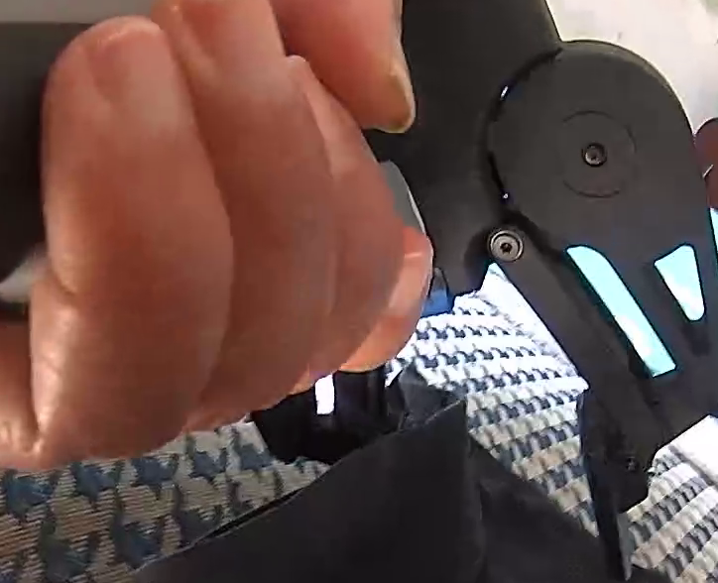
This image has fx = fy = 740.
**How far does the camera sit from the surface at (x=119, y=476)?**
Roughly 0.203 metres

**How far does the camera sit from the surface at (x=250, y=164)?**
Roughly 0.069 metres

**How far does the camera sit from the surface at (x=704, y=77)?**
Roughly 1.579 metres

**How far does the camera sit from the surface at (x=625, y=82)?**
Roughly 0.132 metres

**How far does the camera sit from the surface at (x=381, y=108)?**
Roughly 0.089 metres

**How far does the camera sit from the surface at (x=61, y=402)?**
Roughly 0.066 metres

